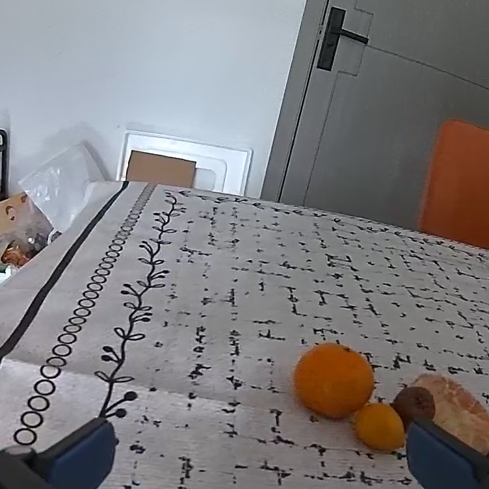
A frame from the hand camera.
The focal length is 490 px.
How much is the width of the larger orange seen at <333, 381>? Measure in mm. 43 millimetres
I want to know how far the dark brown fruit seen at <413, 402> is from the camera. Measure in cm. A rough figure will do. 26 centimetres
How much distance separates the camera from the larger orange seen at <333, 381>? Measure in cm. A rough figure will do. 25 centimetres
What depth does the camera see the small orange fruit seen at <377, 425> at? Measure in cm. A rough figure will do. 24 centimetres
